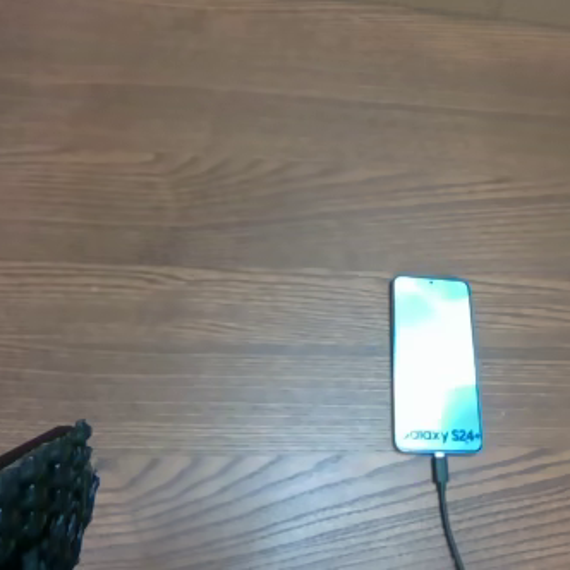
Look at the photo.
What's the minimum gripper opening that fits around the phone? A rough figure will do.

8 cm.

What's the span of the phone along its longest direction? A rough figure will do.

16 cm.

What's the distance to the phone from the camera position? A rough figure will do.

49 cm.

